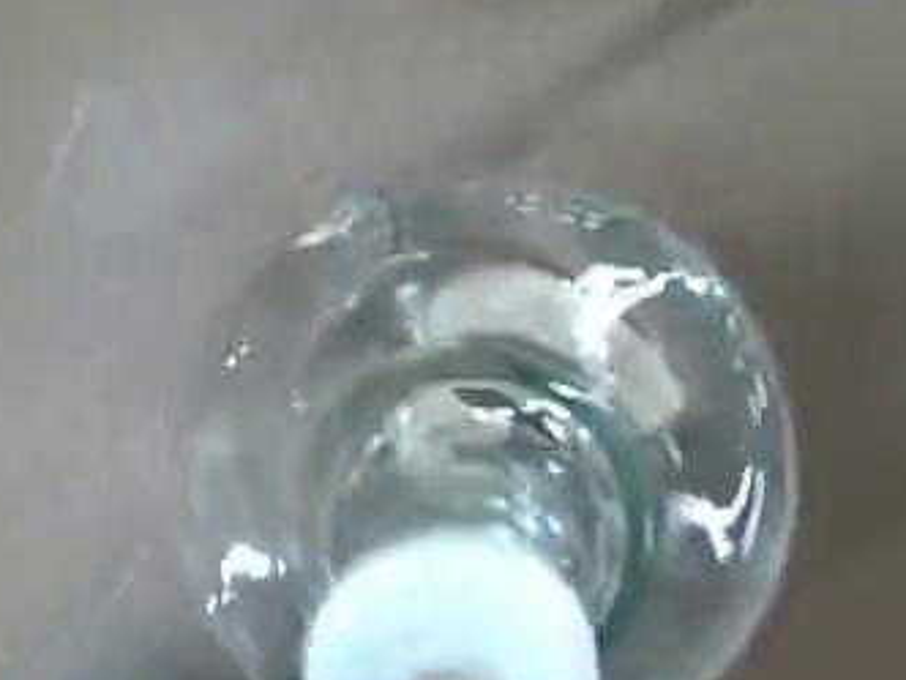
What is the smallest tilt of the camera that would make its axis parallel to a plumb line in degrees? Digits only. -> 8
